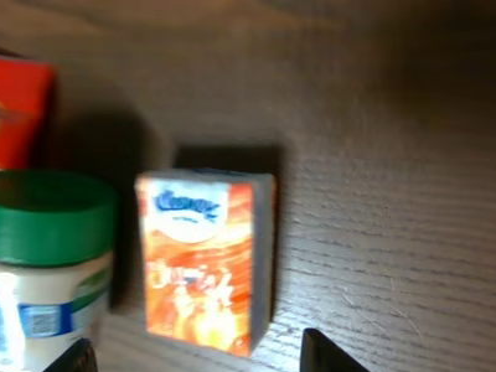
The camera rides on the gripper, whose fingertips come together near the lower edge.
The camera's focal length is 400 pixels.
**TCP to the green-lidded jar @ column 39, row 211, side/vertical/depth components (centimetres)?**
left: 5.9 centimeters, up: 0.9 centimeters, forward: 7.3 centimeters

